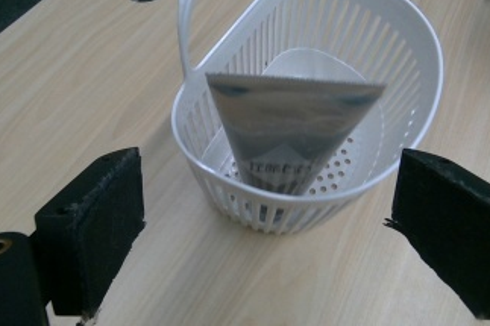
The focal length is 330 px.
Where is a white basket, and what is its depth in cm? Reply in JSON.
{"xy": [328, 23], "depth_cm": 24.0}
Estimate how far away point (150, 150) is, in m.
0.26
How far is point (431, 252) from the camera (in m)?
0.08
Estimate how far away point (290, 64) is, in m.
0.27
